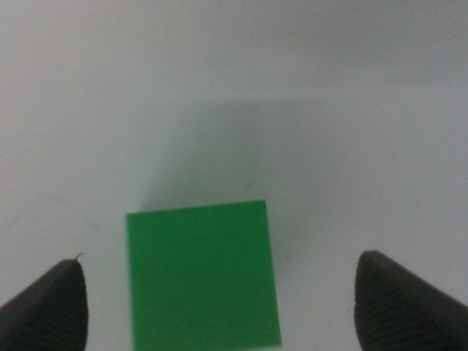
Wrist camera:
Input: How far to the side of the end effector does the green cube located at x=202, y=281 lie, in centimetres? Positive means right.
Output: -0.5
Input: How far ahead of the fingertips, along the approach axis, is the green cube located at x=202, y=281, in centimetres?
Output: 2.3
